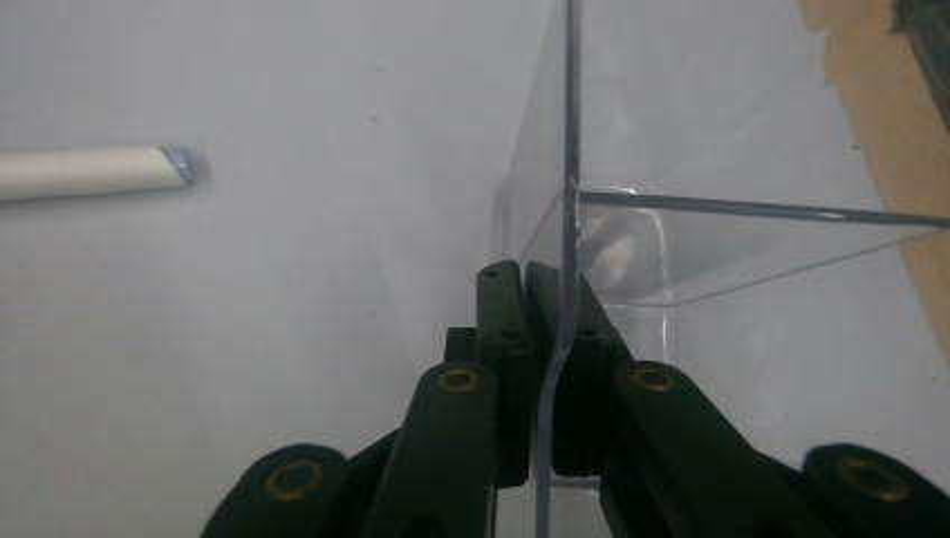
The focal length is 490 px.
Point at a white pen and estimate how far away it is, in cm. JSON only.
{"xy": [90, 171], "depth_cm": 13.2}
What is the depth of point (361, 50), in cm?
17.3
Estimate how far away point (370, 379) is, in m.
0.15
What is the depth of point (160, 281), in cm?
14.2
